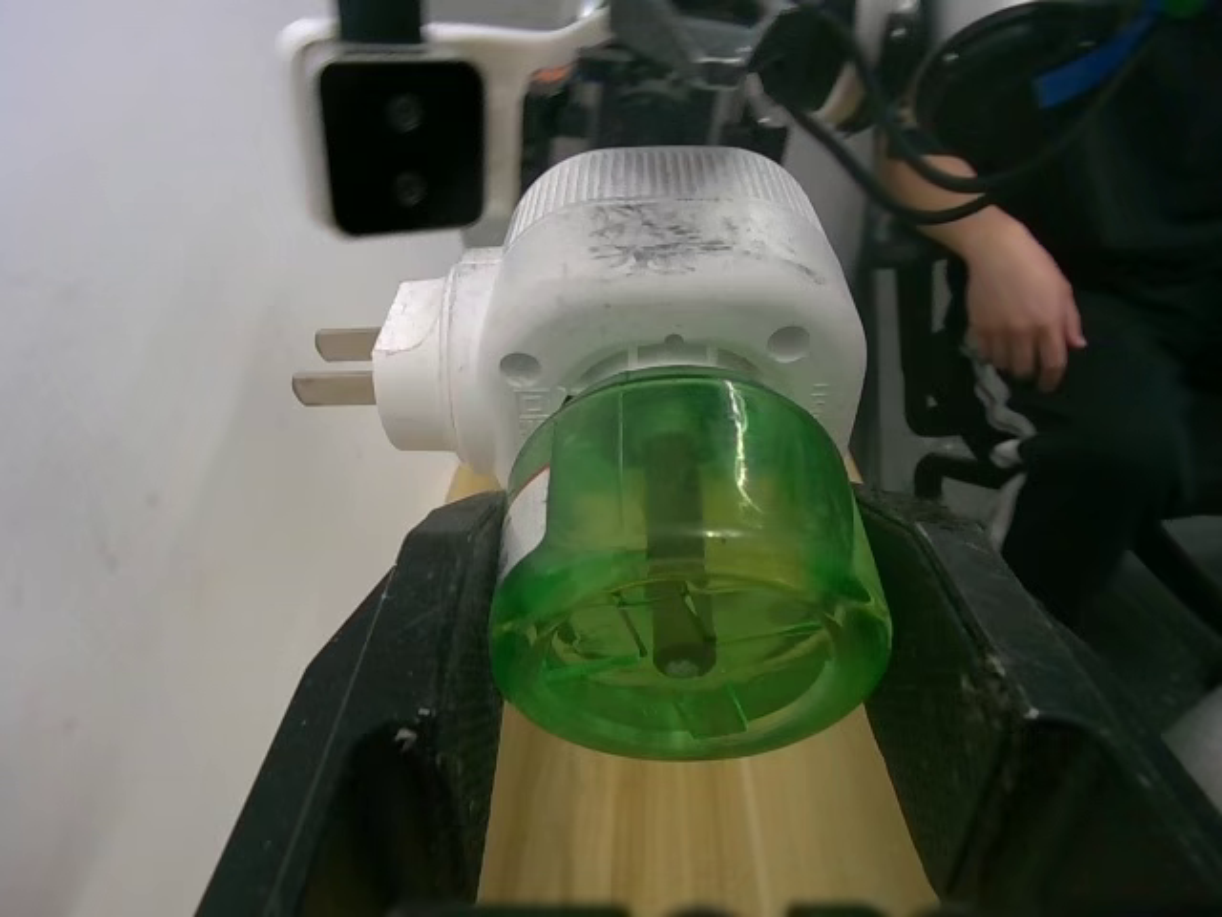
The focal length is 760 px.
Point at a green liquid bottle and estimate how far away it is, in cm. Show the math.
Location: (684, 658)
Edges: (691, 369), (691, 757)
Apparent size = 757 - 369 = 388 px
Physical size ~ 4.3 cm
Depth = focal length * physical size / apparent size = 760 * 4.3 / 388 = 8.4 cm
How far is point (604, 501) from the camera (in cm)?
7.4
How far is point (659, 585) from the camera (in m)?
0.072
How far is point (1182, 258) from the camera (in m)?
0.858
